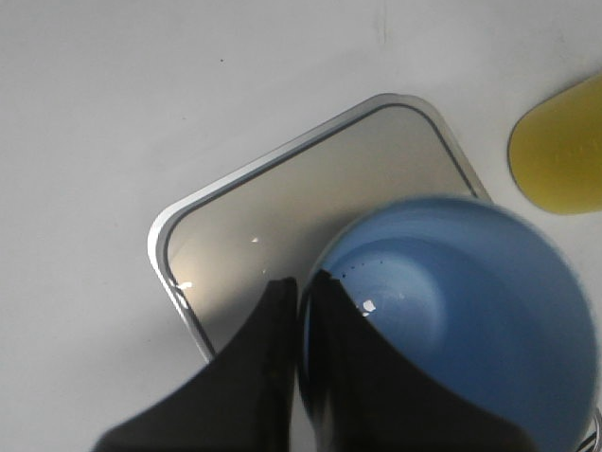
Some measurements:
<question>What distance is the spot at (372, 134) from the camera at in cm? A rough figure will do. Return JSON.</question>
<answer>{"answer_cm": 20}</answer>
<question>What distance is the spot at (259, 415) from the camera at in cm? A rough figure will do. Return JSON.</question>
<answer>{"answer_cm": 6}</answer>
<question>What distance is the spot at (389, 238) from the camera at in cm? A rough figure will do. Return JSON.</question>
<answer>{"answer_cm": 19}</answer>
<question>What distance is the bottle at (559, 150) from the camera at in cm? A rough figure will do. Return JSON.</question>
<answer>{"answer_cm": 21}</answer>
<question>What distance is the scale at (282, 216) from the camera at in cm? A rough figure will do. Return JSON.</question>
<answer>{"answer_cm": 19}</answer>
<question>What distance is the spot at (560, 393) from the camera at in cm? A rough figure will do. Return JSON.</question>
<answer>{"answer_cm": 14}</answer>
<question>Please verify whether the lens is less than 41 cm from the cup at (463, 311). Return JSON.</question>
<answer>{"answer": true}</answer>
